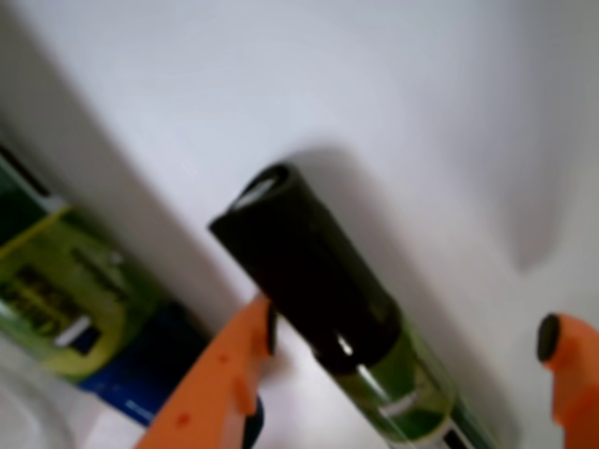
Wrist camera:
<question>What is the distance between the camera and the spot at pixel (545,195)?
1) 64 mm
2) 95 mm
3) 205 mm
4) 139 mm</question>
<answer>1)</answer>
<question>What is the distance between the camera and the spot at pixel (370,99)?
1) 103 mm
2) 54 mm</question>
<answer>2)</answer>
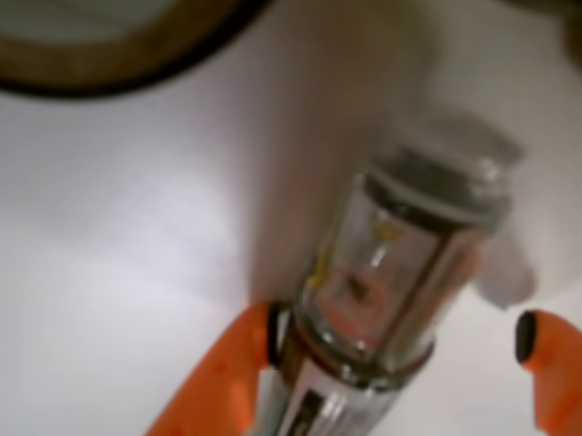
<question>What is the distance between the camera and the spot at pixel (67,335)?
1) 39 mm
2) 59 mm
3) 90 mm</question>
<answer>3)</answer>
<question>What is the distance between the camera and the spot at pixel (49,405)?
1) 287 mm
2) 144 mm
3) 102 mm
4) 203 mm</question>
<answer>3)</answer>
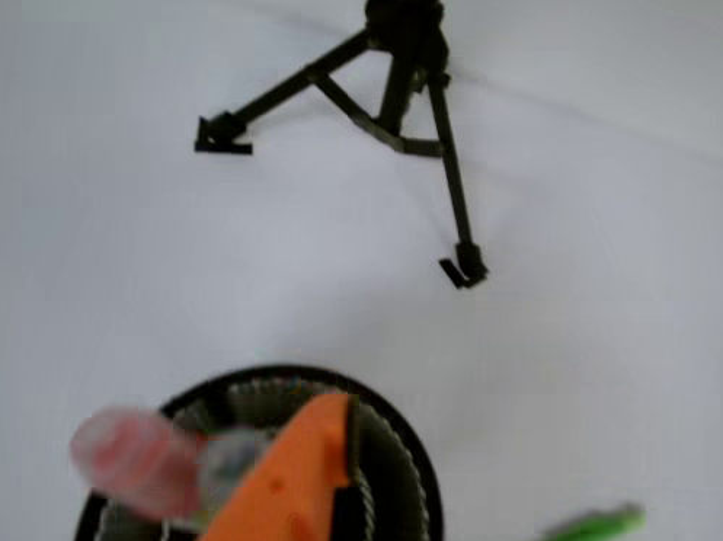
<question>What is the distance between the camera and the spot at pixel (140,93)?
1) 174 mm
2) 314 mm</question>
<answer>2)</answer>
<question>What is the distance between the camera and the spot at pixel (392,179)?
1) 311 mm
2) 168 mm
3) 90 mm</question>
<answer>1)</answer>
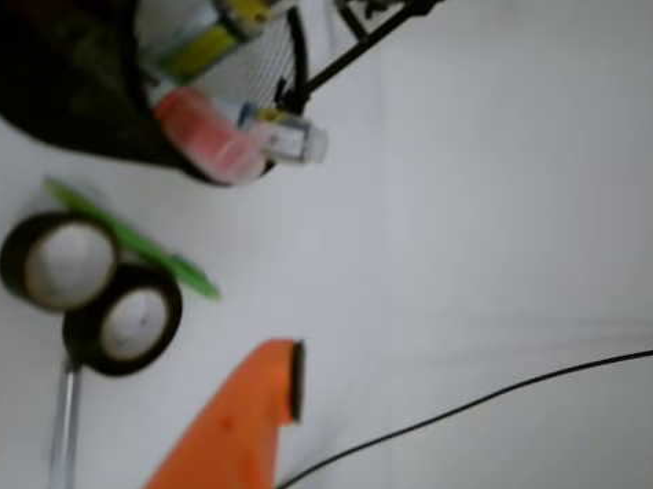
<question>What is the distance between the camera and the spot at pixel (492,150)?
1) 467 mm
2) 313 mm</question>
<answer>1)</answer>
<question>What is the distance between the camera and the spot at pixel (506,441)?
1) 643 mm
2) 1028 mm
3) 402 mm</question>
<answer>1)</answer>
